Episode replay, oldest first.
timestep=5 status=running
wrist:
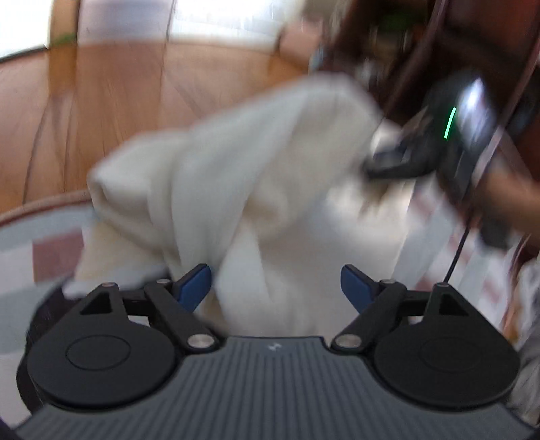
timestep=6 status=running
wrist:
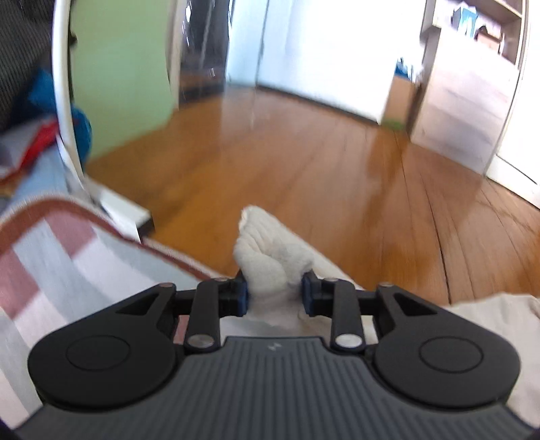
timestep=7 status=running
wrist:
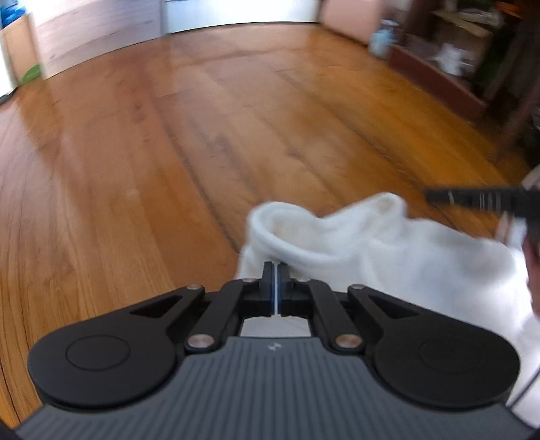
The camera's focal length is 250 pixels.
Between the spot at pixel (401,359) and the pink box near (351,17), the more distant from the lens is the pink box near (351,17).
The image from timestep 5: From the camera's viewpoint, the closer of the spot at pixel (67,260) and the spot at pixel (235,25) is the spot at pixel (67,260).
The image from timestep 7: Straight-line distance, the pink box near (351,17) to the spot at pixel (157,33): 0.689 m.
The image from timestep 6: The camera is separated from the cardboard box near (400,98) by 0.966 m.
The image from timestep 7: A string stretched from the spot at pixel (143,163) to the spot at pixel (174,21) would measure 0.659 m.
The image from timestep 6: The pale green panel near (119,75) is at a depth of 0.473 m.
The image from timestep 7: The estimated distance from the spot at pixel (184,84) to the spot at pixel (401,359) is 0.485 m.
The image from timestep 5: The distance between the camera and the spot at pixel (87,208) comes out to 0.247 m.
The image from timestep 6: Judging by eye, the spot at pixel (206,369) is 0.050 m from the camera.
